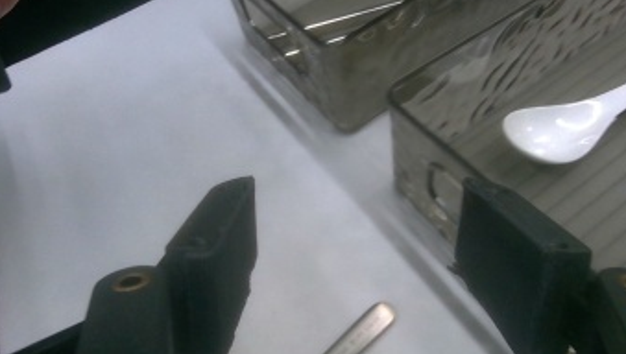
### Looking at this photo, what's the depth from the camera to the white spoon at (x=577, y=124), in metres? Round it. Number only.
0.22

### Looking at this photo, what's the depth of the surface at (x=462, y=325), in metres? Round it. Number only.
0.19

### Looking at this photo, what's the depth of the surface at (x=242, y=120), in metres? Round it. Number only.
0.29

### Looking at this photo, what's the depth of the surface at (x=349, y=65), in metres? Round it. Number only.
0.22

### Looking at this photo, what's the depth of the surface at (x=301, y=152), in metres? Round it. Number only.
0.27

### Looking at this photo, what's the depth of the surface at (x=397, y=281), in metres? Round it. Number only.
0.21

